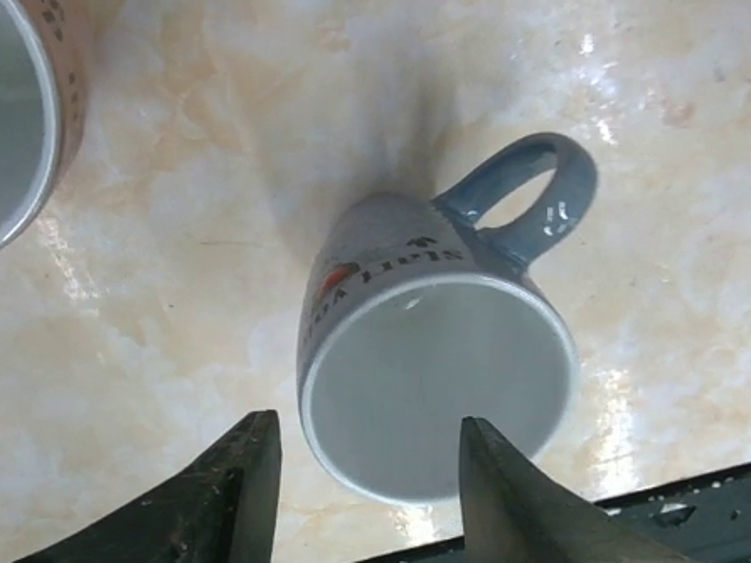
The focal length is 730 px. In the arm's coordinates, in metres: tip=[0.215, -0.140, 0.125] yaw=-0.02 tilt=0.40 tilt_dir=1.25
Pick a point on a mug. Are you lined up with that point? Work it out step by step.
Mug: at (433, 346)
Spot straight below the gripper: (322, 244)
Gap right in the image: about 0.032 m
Gap up in the image: about -0.024 m
Image right, in the arm's axes = (cos(yaw), sin(yaw)) = (cos(-0.02), sin(-0.02)) = (1.000, -0.020)
Image up, in the arm's axes = (-sin(yaw), cos(yaw)) = (0.020, 1.000)
Move = gap right * image right + gap up * image up = 0.032 * (1.000, -0.020) + (-0.024) * (0.020, 1.000) = (0.032, -0.025) m
New position = tip + move = (0.215, -0.140) + (0.032, -0.025) = (0.247, -0.165) m
Length of the move = sqrt(0.032^2 + (-0.025)^2) = 0.041 m
Lined up (within 0.02 m)? 0.041 >= 0.02, so no
